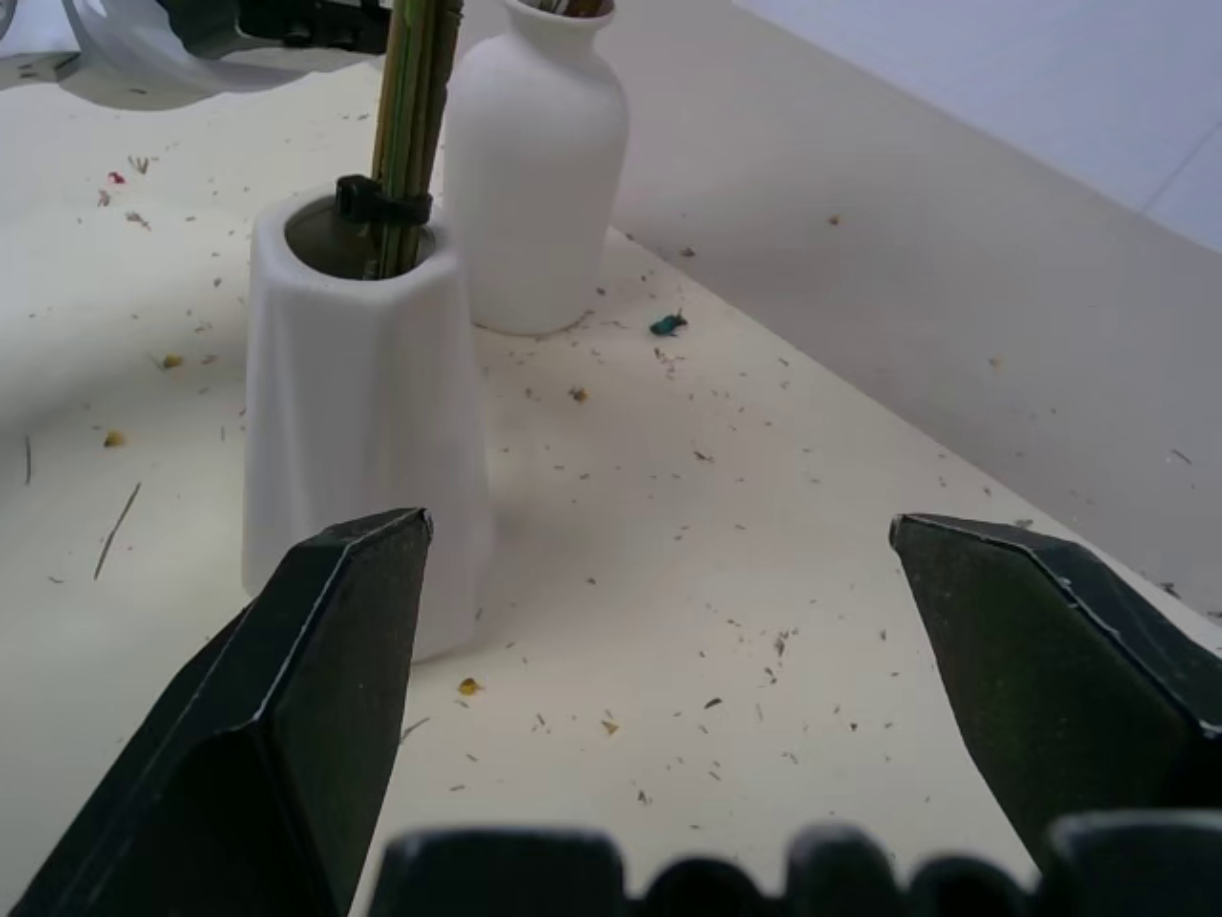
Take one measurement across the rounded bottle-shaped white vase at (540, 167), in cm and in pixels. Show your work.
Real size ≈ 7.3 cm
Opposite edges: (446, 163), (620, 172)
Size in pixels = √((620 − 446)² + (172 − 163)²) = 174 px
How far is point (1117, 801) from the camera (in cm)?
6.5
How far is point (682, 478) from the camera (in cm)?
32.8
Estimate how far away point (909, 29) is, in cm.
64.2
